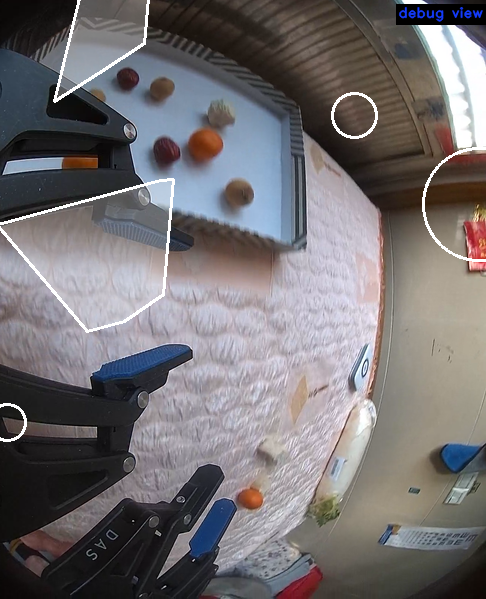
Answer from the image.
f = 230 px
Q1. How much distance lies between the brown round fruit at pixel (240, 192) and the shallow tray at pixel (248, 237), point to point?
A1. The distance is about 1.6 inches.

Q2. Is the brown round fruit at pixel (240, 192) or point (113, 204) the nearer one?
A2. Point (113, 204), by the look of it.

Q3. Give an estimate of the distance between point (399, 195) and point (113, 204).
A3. Roughly 31.1 inches.

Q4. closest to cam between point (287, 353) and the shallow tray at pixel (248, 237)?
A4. The shallow tray at pixel (248, 237) is the nearer one.

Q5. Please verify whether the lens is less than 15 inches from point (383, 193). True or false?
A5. False.

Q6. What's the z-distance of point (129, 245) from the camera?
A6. About 6.1 inches.

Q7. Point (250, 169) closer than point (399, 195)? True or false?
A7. True.

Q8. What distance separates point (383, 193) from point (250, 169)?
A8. Somewhere around 23.6 inches.

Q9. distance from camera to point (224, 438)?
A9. 8.5 inches, roughly.

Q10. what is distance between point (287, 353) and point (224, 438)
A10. I get 5.0 inches.

